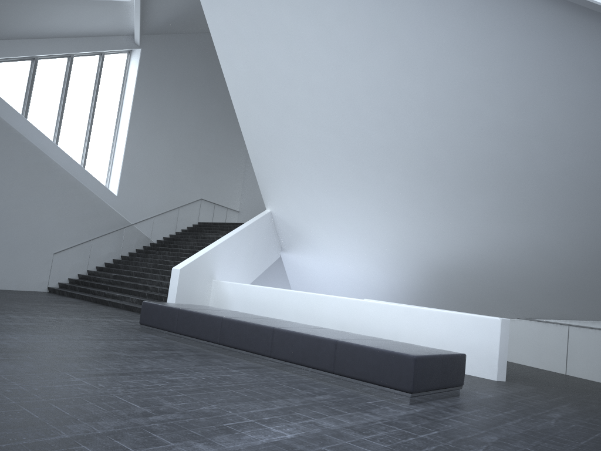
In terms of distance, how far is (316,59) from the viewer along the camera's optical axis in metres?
11.6

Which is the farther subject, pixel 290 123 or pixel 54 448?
pixel 290 123

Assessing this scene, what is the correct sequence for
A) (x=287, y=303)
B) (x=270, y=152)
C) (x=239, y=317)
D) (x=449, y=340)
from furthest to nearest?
(x=270, y=152)
(x=287, y=303)
(x=449, y=340)
(x=239, y=317)

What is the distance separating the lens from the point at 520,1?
777 cm

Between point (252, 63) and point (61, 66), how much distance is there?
27.5ft

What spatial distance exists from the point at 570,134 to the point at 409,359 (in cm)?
512

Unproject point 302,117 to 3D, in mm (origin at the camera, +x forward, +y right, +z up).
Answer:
(13401, 53, 2788)

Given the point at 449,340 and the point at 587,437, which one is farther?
the point at 449,340

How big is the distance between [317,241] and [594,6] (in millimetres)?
11731

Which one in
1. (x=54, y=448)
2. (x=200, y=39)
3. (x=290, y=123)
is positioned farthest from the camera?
(x=200, y=39)

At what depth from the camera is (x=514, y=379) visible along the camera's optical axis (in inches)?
382

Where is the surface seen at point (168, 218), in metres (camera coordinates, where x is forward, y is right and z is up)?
(22.35, -5.66, 0.29)

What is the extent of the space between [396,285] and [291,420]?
11623 mm

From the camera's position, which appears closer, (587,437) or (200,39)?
(587,437)

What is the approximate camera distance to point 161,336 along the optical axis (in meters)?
9.35

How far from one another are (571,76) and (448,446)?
244 inches

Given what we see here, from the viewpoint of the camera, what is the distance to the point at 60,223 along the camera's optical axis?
17428 mm

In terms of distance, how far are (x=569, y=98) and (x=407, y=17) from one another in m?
3.08

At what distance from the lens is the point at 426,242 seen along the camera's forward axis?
1341 centimetres

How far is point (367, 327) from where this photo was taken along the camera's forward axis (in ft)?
36.0

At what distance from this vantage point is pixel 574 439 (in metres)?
5.36

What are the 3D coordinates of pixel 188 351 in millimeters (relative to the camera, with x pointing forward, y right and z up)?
(8064, -1741, -1950)

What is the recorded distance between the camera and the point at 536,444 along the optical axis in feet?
16.2
